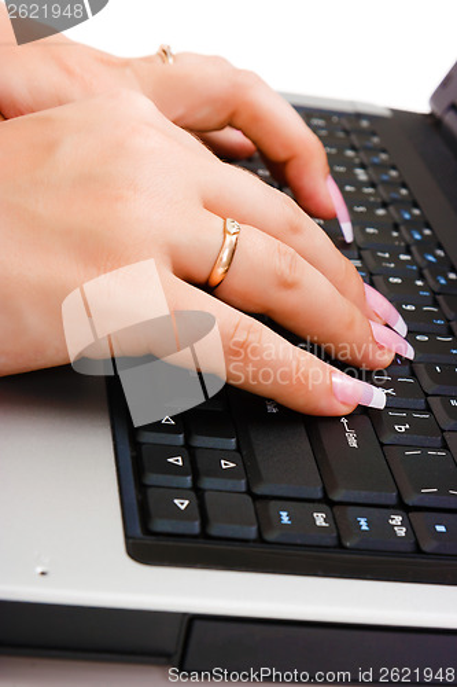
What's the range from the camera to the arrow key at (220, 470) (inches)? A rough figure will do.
Around 12 inches.
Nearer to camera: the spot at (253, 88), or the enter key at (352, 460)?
The enter key at (352, 460) is nearer.
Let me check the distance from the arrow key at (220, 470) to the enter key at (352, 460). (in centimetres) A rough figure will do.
3 centimetres or so.
